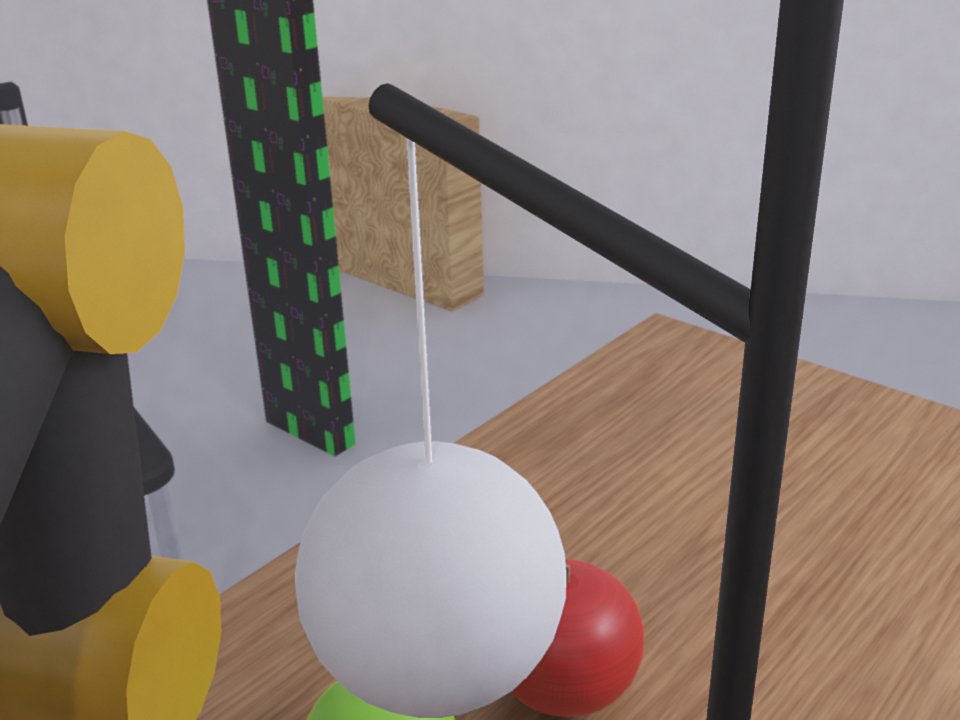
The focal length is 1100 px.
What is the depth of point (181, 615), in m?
0.400
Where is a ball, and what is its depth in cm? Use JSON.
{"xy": [430, 580], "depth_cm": 23.9}
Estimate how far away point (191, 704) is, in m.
0.415
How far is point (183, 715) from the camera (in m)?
0.409
